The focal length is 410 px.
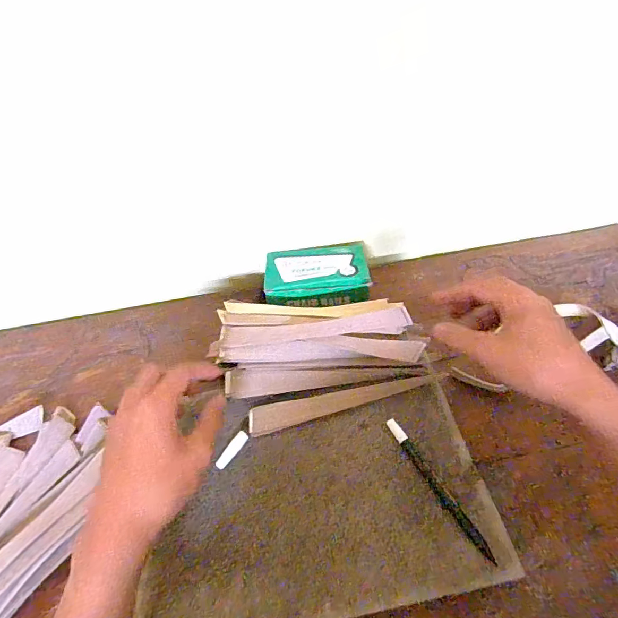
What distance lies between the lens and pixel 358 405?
38.7 cm

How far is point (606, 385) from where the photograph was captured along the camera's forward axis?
27.1cm

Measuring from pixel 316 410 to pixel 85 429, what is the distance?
0.229m

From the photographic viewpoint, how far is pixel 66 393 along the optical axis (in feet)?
1.427

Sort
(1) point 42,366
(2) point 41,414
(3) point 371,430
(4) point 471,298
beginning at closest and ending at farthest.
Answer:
(4) point 471,298 < (3) point 371,430 < (2) point 41,414 < (1) point 42,366

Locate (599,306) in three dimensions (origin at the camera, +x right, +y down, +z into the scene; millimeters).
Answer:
(342, -3, 469)

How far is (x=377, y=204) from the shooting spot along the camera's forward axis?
883 mm

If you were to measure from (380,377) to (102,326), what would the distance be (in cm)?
34.3

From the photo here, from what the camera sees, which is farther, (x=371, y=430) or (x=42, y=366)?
(x=42, y=366)

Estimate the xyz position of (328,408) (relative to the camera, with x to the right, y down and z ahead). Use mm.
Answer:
(19, 97, 388)

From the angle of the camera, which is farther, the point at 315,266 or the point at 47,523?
the point at 315,266

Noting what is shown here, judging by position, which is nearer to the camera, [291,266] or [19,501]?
[19,501]

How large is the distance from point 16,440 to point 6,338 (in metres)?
0.166

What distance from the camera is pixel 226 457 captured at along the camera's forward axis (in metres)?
0.358

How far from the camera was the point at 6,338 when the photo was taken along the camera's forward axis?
515 mm

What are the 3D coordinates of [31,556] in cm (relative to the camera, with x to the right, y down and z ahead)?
(-22.2, 19.9, 31.9)

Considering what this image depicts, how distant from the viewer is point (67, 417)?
1.358ft

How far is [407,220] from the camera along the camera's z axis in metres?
0.857

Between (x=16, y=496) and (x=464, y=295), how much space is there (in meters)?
0.428

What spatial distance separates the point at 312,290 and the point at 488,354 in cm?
21.6

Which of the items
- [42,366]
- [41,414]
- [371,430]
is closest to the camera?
[371,430]

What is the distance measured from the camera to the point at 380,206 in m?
0.874
